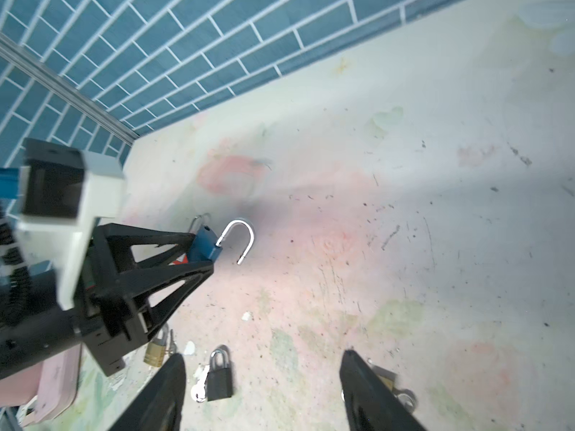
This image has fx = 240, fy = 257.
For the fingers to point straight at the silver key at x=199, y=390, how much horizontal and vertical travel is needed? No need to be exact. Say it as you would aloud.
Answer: left three inches, down nine inches
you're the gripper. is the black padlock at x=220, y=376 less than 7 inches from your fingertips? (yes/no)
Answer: no
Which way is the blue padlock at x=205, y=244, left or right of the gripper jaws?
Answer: left
